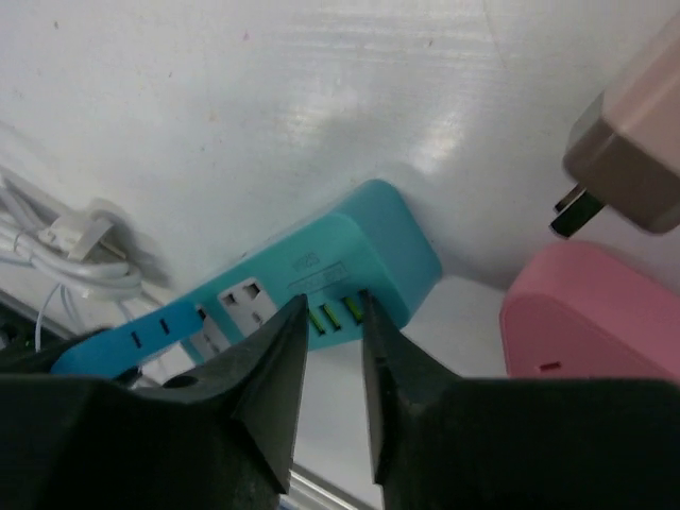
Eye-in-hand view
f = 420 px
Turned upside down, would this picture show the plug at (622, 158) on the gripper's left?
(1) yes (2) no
1
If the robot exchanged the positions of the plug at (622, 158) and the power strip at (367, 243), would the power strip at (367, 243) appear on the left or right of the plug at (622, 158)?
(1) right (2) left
1
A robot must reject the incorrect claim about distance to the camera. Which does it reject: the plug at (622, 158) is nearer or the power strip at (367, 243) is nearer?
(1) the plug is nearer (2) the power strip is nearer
2
